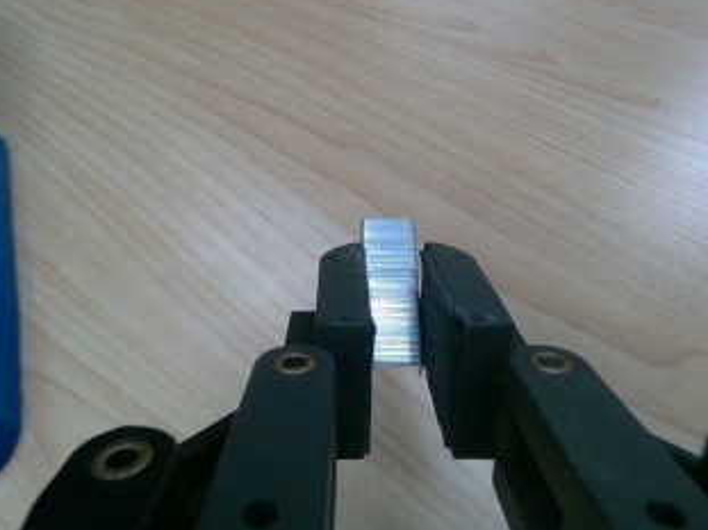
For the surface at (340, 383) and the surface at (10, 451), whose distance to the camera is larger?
The surface at (10, 451) is the more distant one.

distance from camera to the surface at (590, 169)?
I'd estimate 179 mm.

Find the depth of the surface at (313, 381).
67 mm from the camera.

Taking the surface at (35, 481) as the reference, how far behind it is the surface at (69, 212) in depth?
The surface at (69, 212) is 47 mm farther back.

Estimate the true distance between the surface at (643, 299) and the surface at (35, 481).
180 mm or so.

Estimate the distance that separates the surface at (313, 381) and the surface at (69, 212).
Somewhere around 150 mm.

